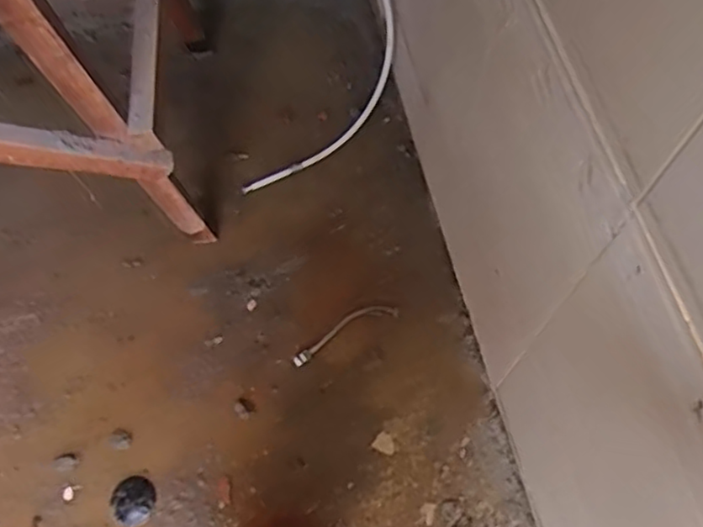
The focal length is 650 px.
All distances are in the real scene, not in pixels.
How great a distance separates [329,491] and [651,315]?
82.5 cm

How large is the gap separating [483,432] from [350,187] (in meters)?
0.61

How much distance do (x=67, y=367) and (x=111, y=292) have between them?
6.67 inches

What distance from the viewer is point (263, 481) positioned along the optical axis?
125.8 centimetres

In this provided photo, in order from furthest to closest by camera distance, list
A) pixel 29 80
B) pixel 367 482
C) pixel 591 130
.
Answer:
pixel 29 80 > pixel 367 482 > pixel 591 130

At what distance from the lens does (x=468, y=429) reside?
1.30m

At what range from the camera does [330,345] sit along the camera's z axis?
136.2cm

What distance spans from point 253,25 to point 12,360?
97.8 centimetres

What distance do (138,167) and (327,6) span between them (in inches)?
33.44

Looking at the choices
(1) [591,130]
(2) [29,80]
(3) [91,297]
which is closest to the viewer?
(1) [591,130]

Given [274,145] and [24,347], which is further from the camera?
[274,145]

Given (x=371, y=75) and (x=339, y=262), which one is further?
(x=371, y=75)

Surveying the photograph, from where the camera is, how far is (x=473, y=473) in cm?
127.0

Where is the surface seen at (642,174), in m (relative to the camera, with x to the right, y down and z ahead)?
(0.250, -0.076, 0.543)

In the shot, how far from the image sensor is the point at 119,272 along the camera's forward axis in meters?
1.41

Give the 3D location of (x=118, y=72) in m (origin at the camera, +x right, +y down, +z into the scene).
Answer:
(-0.571, -0.469, 1.592)

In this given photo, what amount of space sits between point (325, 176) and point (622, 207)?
99.4 cm

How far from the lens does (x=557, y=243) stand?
2.551ft

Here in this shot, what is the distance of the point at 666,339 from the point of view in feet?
1.88

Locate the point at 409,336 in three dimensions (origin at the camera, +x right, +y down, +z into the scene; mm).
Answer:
(121, 150, 1362)

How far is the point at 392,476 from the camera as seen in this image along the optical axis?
4.167 feet

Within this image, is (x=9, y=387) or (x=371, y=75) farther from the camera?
(x=371, y=75)

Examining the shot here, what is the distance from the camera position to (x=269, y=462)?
126.9 centimetres
